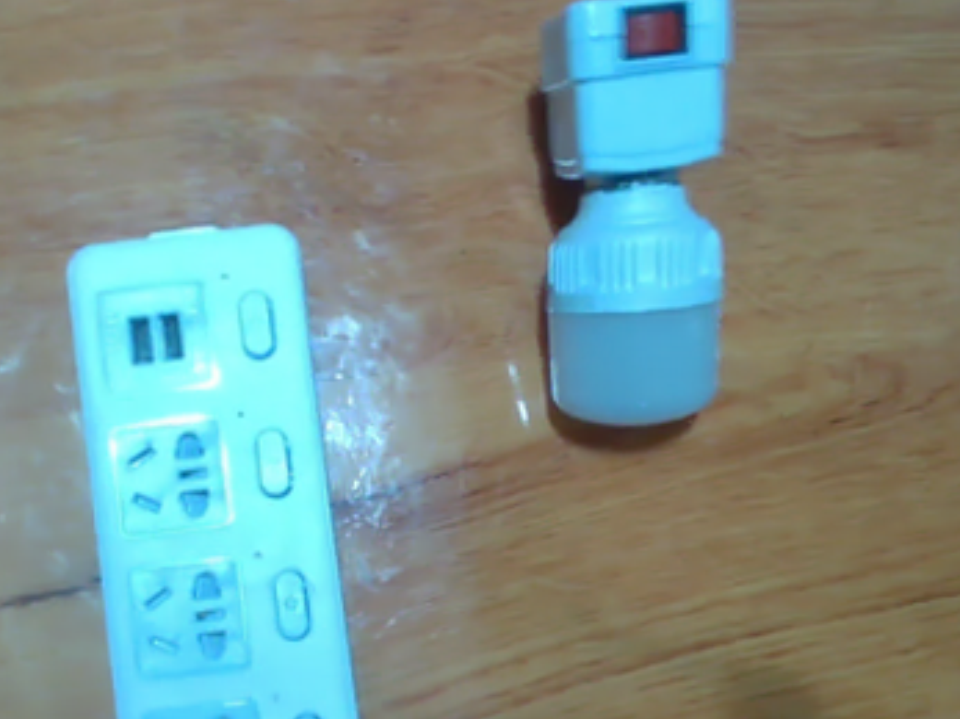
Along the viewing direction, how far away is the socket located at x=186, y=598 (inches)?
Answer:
About 14.4 inches.
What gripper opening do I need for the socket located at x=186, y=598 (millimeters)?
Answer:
Around 31 millimeters, I'd say.
